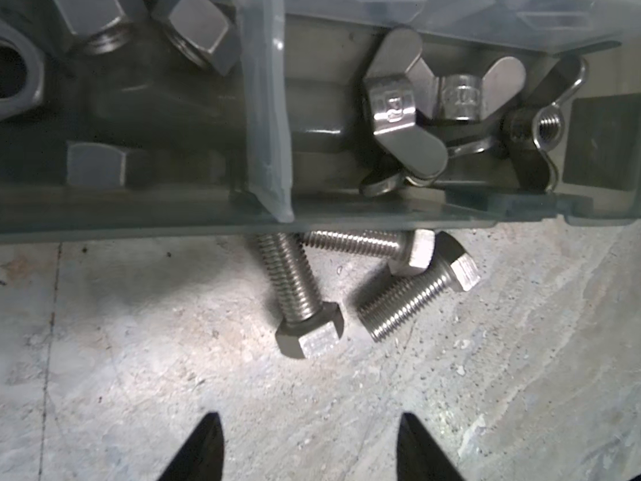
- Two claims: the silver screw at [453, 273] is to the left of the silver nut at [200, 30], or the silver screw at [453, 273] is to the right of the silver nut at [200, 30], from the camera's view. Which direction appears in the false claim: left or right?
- left
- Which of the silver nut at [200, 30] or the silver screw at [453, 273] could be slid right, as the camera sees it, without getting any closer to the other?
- the silver screw
